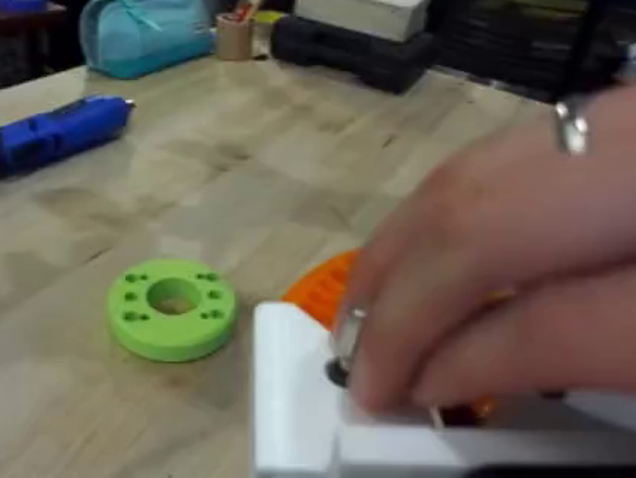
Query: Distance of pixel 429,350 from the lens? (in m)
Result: 0.132 m.
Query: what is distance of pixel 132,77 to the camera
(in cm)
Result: 72.0 cm.
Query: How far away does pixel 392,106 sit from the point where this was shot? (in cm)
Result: 80.5 cm.
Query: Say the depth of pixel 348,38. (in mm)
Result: 829 mm.
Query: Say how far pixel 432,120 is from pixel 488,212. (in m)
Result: 0.698 m.
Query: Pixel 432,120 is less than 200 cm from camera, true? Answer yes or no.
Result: Yes.
